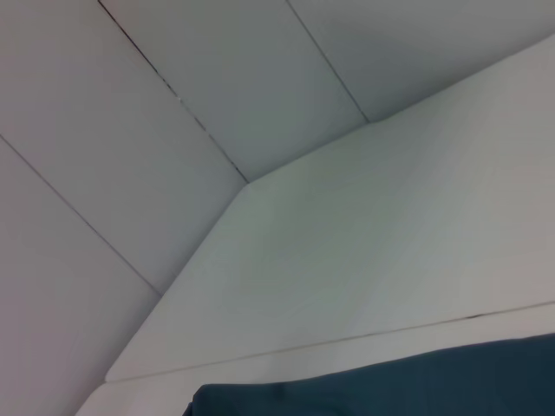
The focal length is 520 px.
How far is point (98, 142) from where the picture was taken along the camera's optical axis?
3.482ft

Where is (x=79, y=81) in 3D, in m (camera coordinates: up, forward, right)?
(0.256, 1.056, -0.404)

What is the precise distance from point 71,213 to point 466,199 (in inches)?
28.44

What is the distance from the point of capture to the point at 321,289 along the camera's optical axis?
0.67 meters

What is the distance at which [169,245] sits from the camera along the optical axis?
1.14 meters

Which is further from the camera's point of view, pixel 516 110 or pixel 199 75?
pixel 199 75

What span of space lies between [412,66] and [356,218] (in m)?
0.34

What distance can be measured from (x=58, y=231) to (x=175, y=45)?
45.3 cm

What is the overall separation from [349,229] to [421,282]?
21.7 centimetres

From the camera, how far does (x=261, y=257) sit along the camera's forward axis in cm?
87.9

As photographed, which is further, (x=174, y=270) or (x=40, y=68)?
(x=174, y=270)

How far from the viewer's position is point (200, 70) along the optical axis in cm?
113.4

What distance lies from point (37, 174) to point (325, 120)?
0.56 meters

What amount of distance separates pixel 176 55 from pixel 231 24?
0.564 ft

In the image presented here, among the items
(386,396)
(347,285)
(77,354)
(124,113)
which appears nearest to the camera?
(386,396)

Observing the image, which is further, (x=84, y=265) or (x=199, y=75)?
(x=199, y=75)

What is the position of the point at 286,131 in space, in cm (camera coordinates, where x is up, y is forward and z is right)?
(17.3, 114.7, 0.9)

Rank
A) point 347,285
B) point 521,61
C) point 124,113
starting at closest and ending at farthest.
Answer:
1. point 347,285
2. point 521,61
3. point 124,113

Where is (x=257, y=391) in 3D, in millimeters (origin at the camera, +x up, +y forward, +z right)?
(-199, 581, -27)

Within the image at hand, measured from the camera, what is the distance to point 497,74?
83.3cm

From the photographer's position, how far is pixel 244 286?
83.3 cm

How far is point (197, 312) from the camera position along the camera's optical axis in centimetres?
88.1

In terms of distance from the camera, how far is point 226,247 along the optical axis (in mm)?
1037
